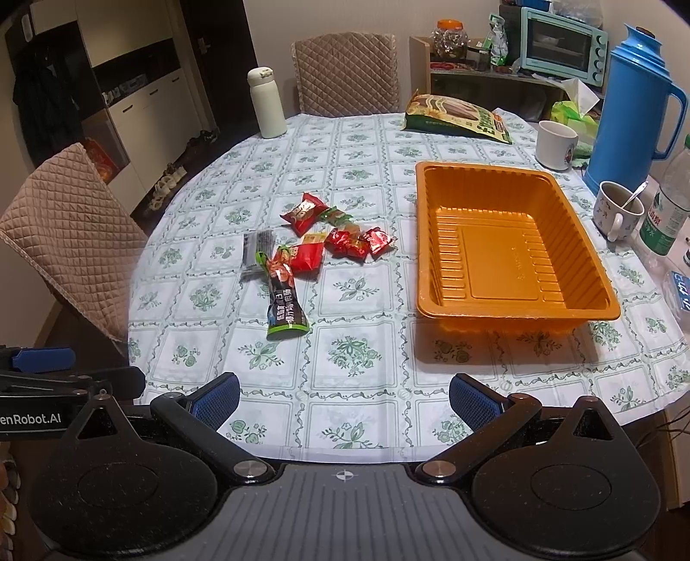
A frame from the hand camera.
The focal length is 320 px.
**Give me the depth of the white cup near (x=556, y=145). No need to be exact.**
That's 46 centimeters.

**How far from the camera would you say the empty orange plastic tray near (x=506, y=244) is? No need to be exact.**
I'd say 39 centimeters.

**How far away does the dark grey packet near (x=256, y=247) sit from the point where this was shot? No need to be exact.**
It's roughly 41 centimeters from the lens.

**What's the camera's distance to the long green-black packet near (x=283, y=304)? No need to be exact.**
35 centimeters, roughly.

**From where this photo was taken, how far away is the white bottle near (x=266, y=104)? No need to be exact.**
I'd say 65 centimeters.

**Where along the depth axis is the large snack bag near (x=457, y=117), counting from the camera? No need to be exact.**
61 centimeters from the camera.

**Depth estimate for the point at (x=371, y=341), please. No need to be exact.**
I'd estimate 33 centimeters.

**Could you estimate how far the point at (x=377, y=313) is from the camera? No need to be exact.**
It's 35 centimeters away.

